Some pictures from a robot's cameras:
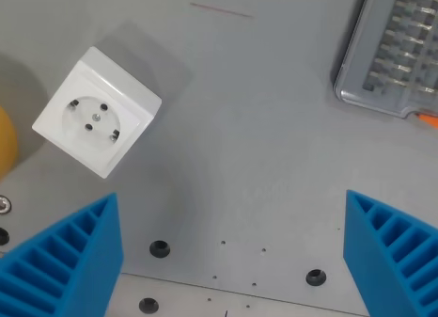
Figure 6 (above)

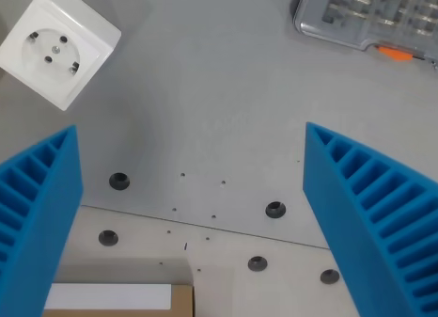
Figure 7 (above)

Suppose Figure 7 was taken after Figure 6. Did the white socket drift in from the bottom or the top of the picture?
the bottom
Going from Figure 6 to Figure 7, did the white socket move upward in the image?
yes
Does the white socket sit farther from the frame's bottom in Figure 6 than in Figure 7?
no
